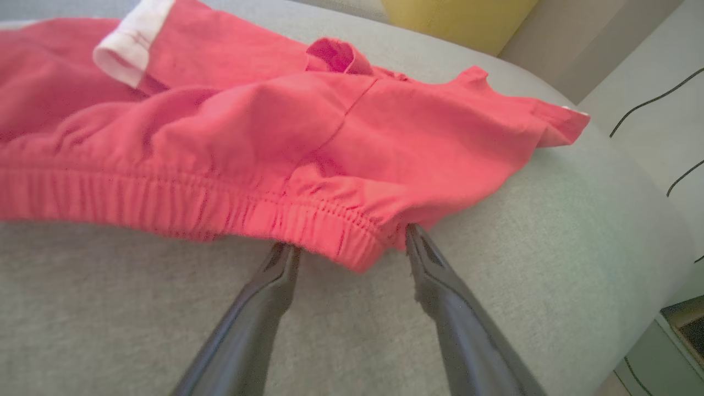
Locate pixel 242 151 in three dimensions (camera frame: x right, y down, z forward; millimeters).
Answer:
(-40, -21, 97)

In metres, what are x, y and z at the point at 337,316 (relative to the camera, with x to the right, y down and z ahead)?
(-0.007, 0.049, 0.123)

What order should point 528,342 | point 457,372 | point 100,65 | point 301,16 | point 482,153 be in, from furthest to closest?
1. point 301,16
2. point 482,153
3. point 528,342
4. point 100,65
5. point 457,372

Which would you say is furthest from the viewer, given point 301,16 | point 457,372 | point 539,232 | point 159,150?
point 301,16

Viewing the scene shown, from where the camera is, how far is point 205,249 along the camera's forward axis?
0.12 meters

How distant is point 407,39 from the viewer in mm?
368

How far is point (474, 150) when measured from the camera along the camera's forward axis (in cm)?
19.0

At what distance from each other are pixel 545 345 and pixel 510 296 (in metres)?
0.04

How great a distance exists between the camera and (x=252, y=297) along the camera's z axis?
2.89 inches

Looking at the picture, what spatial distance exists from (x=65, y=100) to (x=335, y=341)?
14.8 cm

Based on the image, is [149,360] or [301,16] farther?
[301,16]

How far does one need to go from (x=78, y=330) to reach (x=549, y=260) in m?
0.28

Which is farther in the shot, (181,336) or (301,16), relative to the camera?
(301,16)

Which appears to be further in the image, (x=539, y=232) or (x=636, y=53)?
(x=636, y=53)

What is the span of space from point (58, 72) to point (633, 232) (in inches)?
19.52

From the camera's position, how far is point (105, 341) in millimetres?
88

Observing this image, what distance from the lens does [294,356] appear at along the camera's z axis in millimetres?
109

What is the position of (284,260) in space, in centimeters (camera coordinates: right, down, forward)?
(-2.2, 1.6, 8.7)

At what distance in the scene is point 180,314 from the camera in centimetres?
10.0

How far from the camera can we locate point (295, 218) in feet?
0.32

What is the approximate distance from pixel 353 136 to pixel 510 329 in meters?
0.15

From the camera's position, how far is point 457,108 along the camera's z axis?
17.2 cm

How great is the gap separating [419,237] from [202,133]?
82 mm
